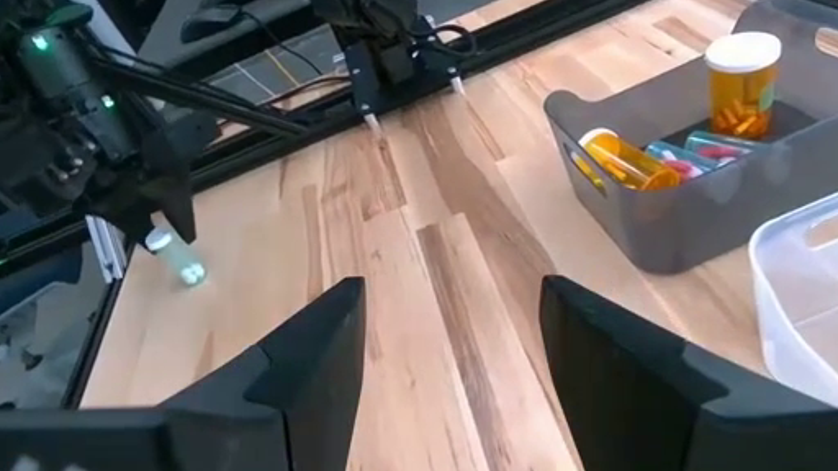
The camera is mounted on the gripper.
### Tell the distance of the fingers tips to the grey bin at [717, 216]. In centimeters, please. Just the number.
26.2

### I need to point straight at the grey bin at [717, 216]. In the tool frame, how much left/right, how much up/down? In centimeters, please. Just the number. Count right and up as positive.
(16.9, -5.9)

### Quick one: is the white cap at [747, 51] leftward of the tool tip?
Nope

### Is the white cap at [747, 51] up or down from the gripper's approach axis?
up

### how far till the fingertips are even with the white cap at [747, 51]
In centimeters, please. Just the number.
28.9

